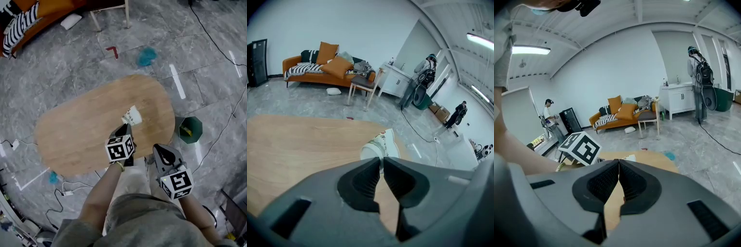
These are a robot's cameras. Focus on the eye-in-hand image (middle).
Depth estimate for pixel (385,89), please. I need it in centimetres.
approximately 166.8 cm
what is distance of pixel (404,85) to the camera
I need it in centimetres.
approximately 164.2 cm
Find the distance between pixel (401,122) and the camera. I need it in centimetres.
approximately 134.0 cm
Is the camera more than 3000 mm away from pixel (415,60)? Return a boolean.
false
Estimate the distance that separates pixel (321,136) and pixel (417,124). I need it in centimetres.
approximately 182.8 cm
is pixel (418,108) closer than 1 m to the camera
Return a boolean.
false
